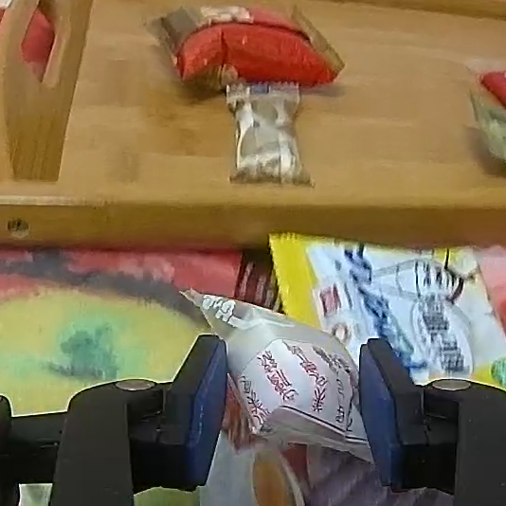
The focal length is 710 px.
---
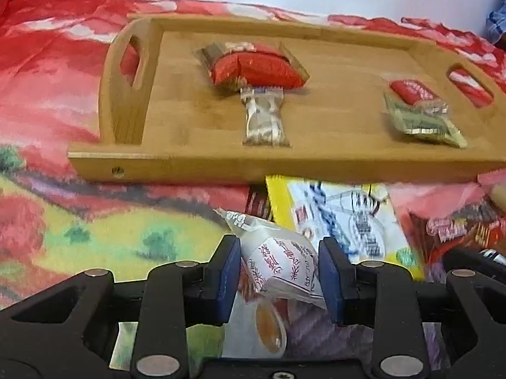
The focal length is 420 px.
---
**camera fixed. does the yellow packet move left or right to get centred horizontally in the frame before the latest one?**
Left.

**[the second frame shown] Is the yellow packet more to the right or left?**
Right.

